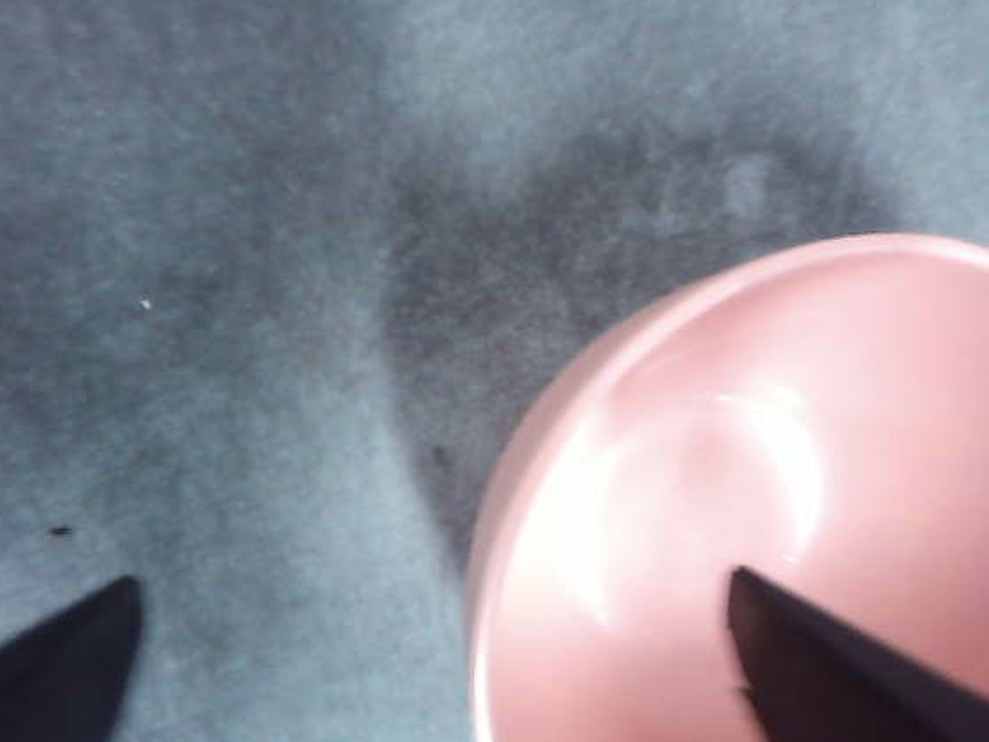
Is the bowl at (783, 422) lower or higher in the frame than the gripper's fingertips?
Higher.
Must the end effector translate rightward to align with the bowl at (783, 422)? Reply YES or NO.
YES
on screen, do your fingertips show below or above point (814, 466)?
Below.
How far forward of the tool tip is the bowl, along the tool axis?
5.6 centimetres forward.
